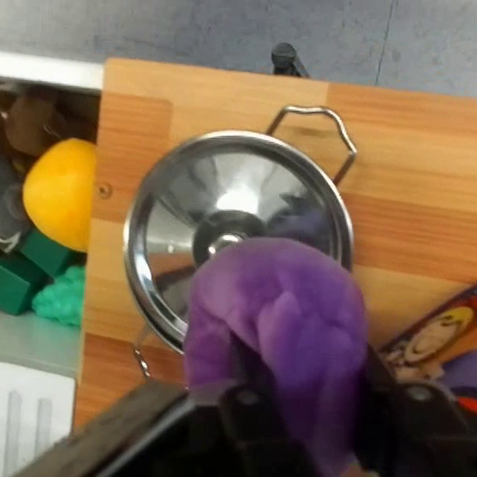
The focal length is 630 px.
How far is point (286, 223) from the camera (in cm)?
27.2
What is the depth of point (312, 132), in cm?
28.0
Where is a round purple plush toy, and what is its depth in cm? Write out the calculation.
Location: (274, 296)
Edges: (184, 341), (363, 367)
Size in the image = sqrt((363 - 184)^2 + (367 - 341)^2) = 181 px
Real size: about 4.4 cm
Distance = focal length * real size / size in the image = 630 * 4.4 / 181 = 15.3 cm
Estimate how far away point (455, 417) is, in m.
0.118
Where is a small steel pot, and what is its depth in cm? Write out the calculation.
Location: (235, 187)
Edges: (126, 275), (353, 163)
Size in the image = sqrt((353 - 126)^2 + (275 - 163)^2) = 253 px
Real size: about 11.3 cm
Distance = focal length * real size / size in the image = 630 * 11.3 / 253 = 28.1 cm
